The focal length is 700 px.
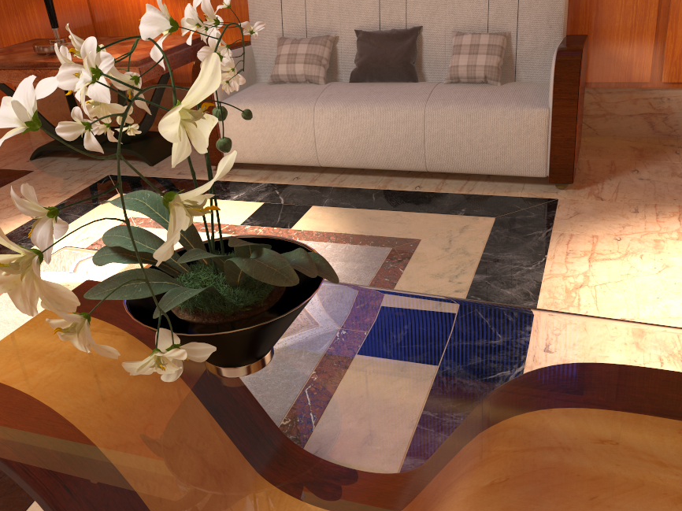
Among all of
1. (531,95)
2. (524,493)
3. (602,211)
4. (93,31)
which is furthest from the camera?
(93,31)

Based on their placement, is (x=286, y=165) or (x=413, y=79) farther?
(x=286, y=165)

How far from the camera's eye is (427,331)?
4.12ft

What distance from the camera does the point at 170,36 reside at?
387 centimetres

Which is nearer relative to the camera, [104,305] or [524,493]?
[524,493]

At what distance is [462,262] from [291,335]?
1338mm

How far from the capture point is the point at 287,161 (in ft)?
11.1

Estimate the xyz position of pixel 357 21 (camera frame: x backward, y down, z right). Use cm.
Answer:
(-340, -115, 8)

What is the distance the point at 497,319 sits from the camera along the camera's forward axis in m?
1.28

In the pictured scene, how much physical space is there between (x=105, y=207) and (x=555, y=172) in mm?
2054

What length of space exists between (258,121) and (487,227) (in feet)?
4.14

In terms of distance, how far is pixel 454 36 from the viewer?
3213 millimetres

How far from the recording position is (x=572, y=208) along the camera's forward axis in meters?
2.84

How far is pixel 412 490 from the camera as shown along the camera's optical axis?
0.93 metres

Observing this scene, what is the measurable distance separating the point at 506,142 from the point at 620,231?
2.04 feet

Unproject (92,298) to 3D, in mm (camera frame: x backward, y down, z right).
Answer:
(-1023, 62, -364)

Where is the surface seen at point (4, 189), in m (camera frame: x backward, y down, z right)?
(-3.64, -0.35, -1.76)

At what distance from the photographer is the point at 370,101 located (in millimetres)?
3155

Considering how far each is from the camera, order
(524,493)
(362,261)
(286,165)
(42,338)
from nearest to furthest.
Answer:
1. (524,493)
2. (42,338)
3. (362,261)
4. (286,165)

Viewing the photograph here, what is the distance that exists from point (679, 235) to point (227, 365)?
2.01 meters

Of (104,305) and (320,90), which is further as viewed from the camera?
(320,90)

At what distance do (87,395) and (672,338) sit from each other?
99cm

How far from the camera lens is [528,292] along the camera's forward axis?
7.50 ft
